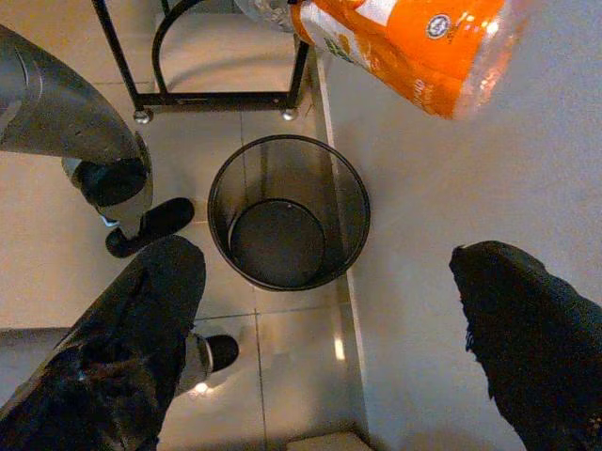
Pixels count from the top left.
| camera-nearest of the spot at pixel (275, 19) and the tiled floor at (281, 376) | The spot at pixel (275, 19) |
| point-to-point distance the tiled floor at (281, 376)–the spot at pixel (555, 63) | 65 centimeters |
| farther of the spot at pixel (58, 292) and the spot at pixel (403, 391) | The spot at pixel (58, 292) |
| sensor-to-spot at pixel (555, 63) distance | 25 centimeters |
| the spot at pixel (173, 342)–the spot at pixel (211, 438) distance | 73 centimeters |
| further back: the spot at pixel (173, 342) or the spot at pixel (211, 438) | The spot at pixel (211, 438) |
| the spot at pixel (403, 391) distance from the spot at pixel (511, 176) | 36 centimeters |
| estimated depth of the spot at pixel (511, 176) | 29 centimeters |
